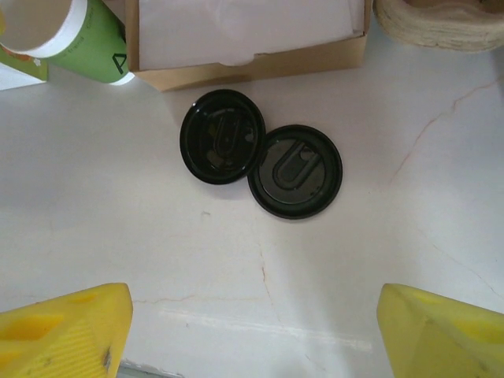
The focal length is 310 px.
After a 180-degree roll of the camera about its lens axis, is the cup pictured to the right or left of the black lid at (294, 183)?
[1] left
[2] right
2
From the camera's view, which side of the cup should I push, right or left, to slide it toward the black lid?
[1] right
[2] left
2
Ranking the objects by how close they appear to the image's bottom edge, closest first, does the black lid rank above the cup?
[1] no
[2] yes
2
